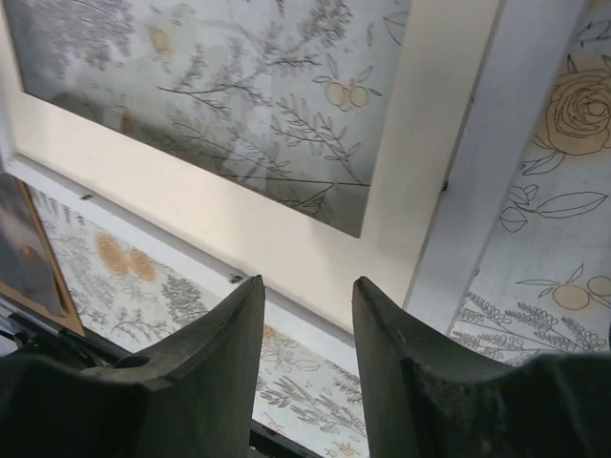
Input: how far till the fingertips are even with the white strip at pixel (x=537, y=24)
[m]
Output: 0.027 m
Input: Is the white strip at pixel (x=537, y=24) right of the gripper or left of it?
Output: Right
